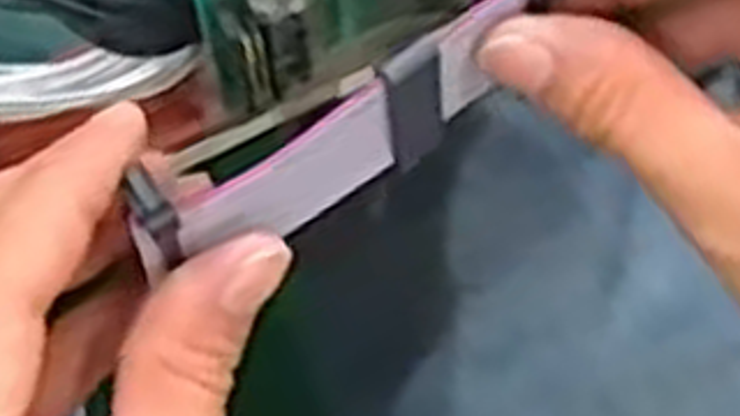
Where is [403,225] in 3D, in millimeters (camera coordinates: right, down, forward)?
(10, 5, 532)

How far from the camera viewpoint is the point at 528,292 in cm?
50.4

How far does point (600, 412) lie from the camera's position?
0.499 metres

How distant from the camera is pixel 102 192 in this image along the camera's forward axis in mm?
307

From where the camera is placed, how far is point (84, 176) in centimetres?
30.7

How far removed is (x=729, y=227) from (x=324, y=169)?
79mm

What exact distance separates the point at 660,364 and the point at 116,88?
194 millimetres

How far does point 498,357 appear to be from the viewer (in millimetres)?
511

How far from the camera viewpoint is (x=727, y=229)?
0.329 metres

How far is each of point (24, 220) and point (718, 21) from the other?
15.3 centimetres

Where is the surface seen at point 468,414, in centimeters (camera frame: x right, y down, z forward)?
(2.9, 6.1, 52.2)

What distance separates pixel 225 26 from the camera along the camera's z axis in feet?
1.105

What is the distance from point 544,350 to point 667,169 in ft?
0.586

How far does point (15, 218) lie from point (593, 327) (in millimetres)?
233

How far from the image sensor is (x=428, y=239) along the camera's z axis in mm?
525

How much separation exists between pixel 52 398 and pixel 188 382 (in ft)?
0.119

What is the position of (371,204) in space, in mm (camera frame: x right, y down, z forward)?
(0, -1, 536)

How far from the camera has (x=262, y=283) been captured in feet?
1.057
